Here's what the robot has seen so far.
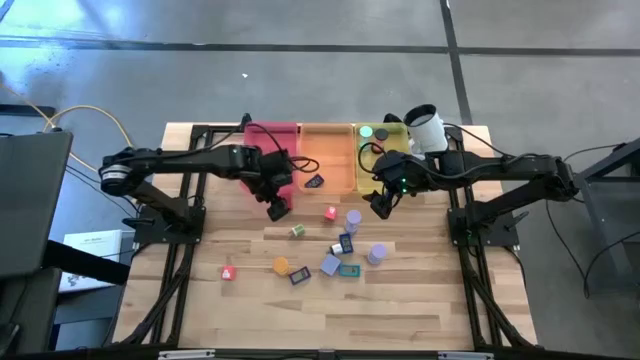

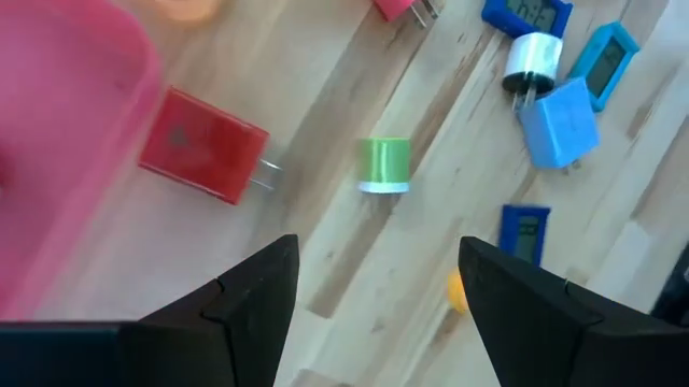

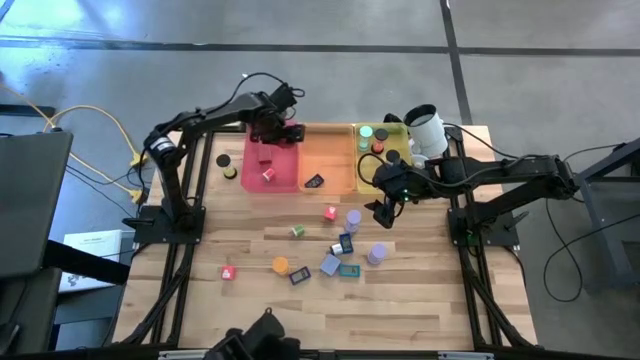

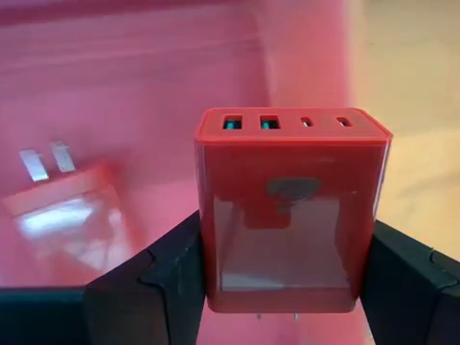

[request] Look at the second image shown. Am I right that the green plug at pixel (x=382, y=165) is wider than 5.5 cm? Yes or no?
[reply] no
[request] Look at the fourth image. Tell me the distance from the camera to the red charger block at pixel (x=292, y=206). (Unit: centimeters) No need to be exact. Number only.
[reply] 8
